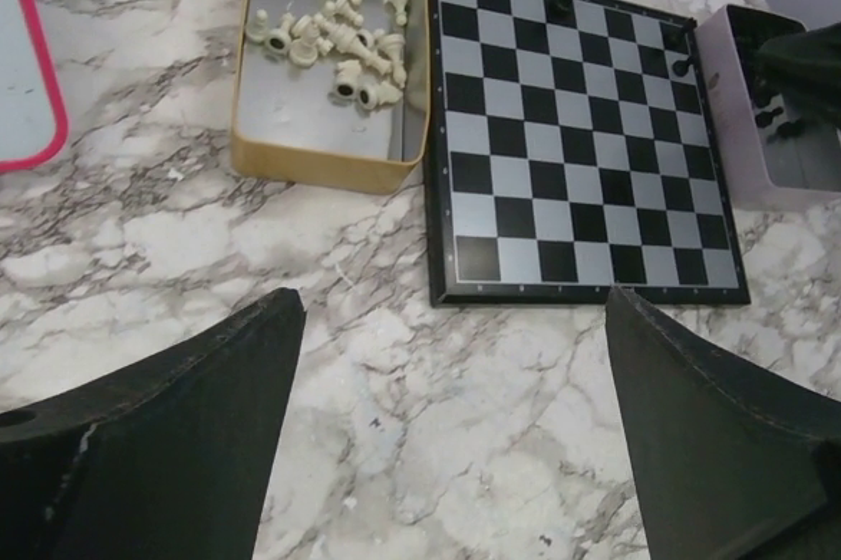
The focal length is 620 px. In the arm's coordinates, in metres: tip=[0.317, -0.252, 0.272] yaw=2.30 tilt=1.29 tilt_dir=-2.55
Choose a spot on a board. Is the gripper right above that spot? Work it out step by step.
Board: pixel (580, 204)
Spot straight below the gripper: (288, 407)
Offset right in the image: about 0.198 m
Offset up in the image: about 0.156 m
Image right, in the arm's axes = (cos(yaw), sin(yaw)) = (cos(2.30), sin(2.30)) = (-0.666, 0.746)
Image up, in the arm's axes = (-sin(yaw), cos(yaw)) = (-0.746, -0.666)
Move = offset right * image right + offset up * image up = 0.198 * (-0.666, 0.746) + 0.156 * (-0.746, -0.666) = (-0.248, 0.044) m
New position = tip + move = (0.317, -0.252) + (-0.248, 0.044) = (0.069, -0.208) m
Distance to move = sqrt((-0.248)^2 + 0.044^2) = 0.252 m
Lined up (within 0.02 m)? 0.252 >= 0.02, so no
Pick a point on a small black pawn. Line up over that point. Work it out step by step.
Small black pawn: pixel (563, 0)
Spot straight below the gripper: (288, 407)
Offset right in the image: about 0.184 m
Offset up in the image: about 0.335 m
Image right, in the arm's axes = (cos(yaw), sin(yaw)) = (cos(2.30), sin(2.30)) = (-0.666, 0.746)
Image up, in the arm's axes = (-sin(yaw), cos(yaw)) = (-0.746, -0.666)
Move = offset right * image right + offset up * image up = 0.184 * (-0.666, 0.746) + 0.335 * (-0.746, -0.666) = (-0.372, -0.086) m
New position = tip + move = (0.317, -0.252) + (-0.372, -0.086) = (-0.055, -0.338) m
Distance to move = sqrt((-0.372)^2 + (-0.086)^2) = 0.382 m
Lined up already (within 0.02 m)? 0.382 >= 0.02, so no
